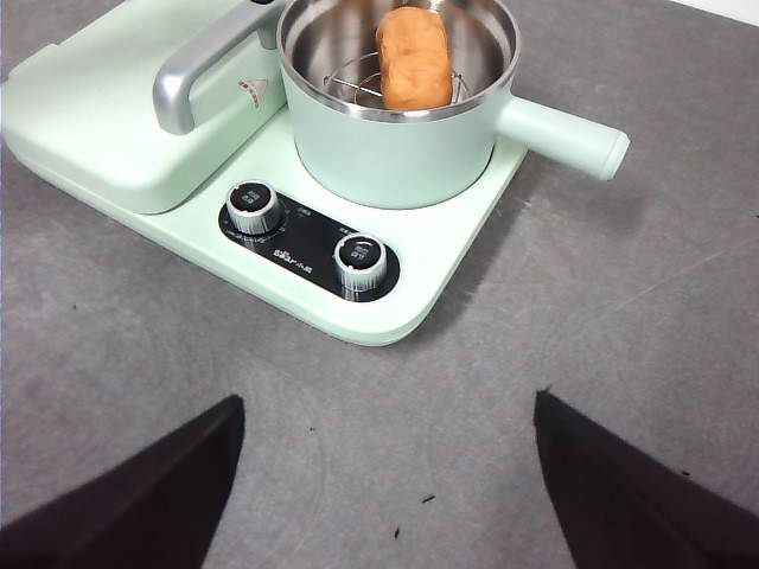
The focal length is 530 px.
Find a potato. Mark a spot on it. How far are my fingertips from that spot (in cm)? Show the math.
Where the fingertips would meet: pixel (393, 411), depth ≈ 12.3 cm
Potato: pixel (414, 56), depth ≈ 34.5 cm
Ahead = object depth − fingertip depth = 34.5 − 12.3 = 22.2 cm
Right of the fingertips ≈ 1.5 cm
Down from the fingertips ≈ -17.5 cm
Distance = √(ahead² + right² + down²) = √(22.2² + 1.5² + (-17.5)²) = 28.3 cm
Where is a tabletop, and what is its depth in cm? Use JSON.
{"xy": [639, 308], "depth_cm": 40.4}
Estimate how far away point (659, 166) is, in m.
0.482
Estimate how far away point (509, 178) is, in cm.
40.6
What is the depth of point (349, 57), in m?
0.396
